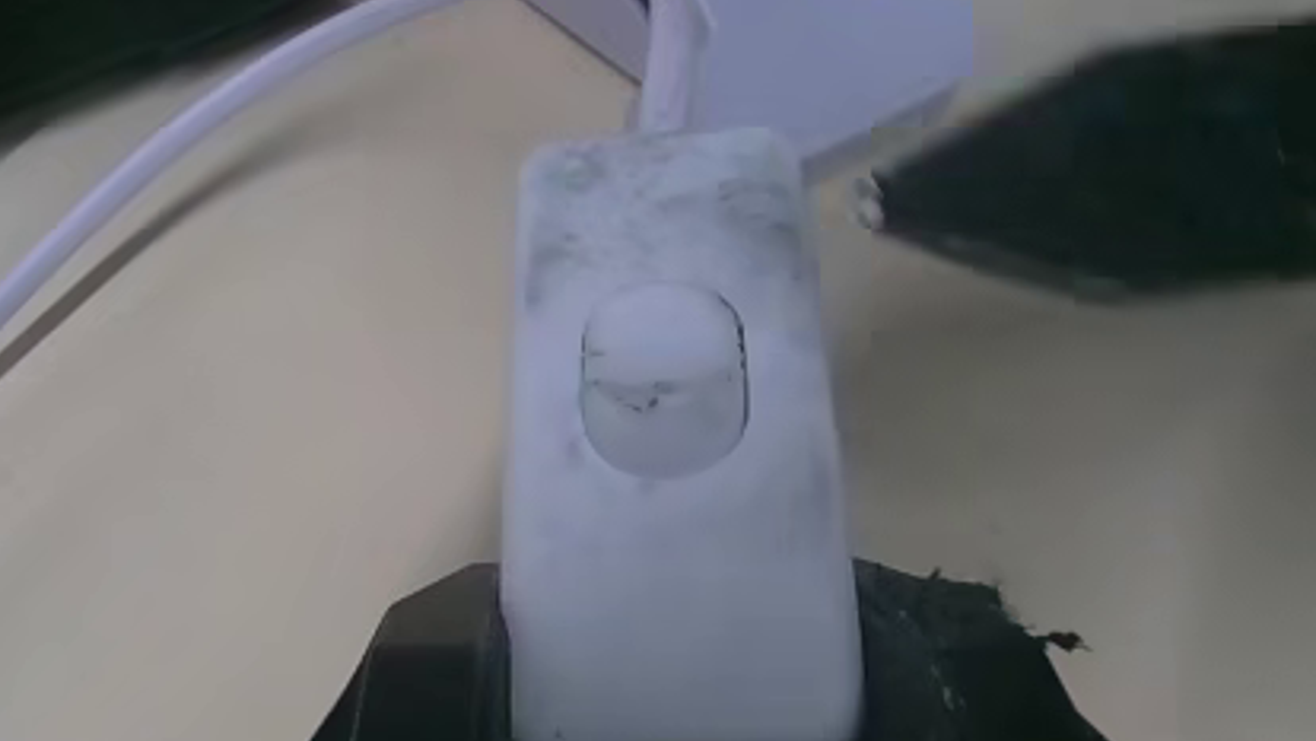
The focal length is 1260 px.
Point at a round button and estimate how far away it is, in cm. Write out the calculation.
Pixel: (662, 348)
Opposite edges: (583, 381), (745, 381)
Span in pixels = 745 - 583 = 162 px
Real span ≈ 1.1 cm
Depth = focal length * real span / span in pixels = 1260 * 1.1 / 162 = 8.6 cm
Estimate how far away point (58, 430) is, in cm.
18.7
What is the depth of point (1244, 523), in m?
0.171
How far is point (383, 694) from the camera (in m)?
0.075
